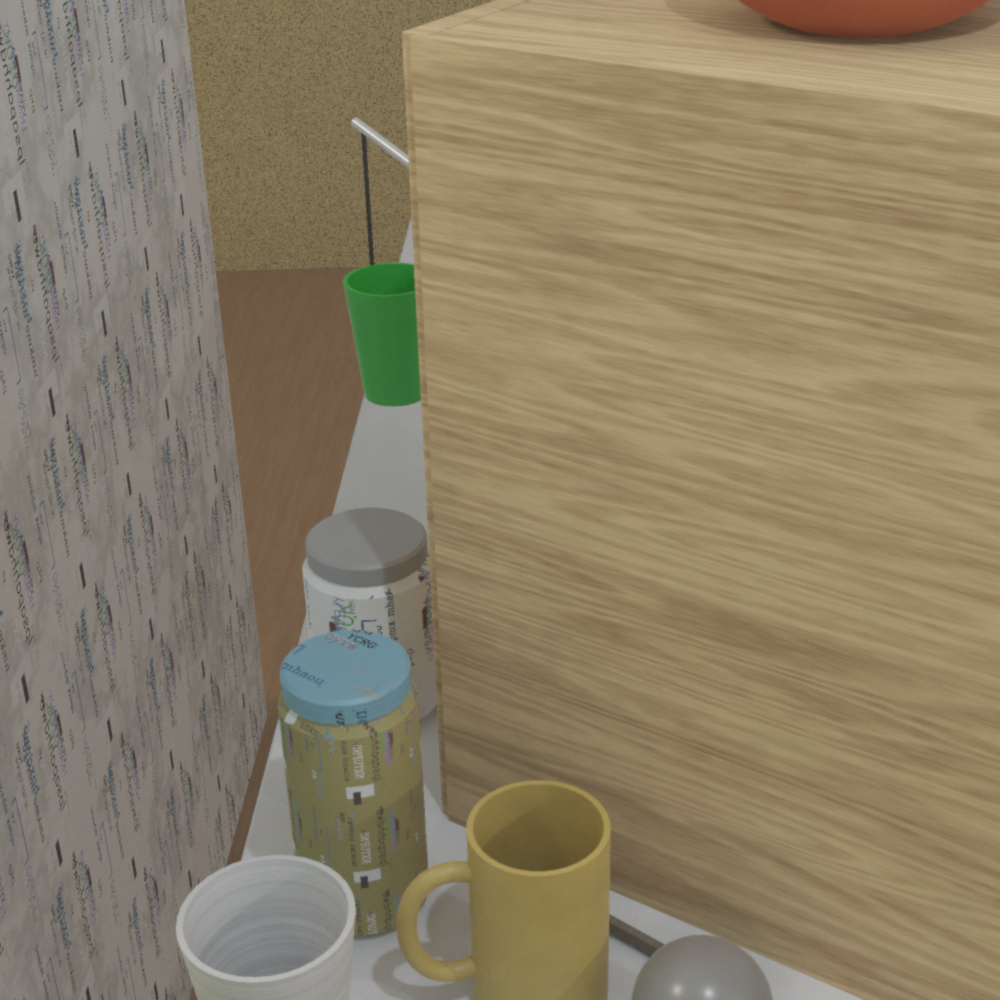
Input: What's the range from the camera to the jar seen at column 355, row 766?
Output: The jar seen at column 355, row 766 has a depth from the camera of 77.6 cm.
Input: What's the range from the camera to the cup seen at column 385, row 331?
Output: The cup seen at column 385, row 331 has a depth from the camera of 116.3 cm.
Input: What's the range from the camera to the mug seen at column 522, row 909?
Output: The mug seen at column 522, row 909 has a depth from the camera of 73.0 cm.
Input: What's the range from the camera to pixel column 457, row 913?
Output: Pixel column 457, row 913 has a depth from the camera of 85.0 cm.
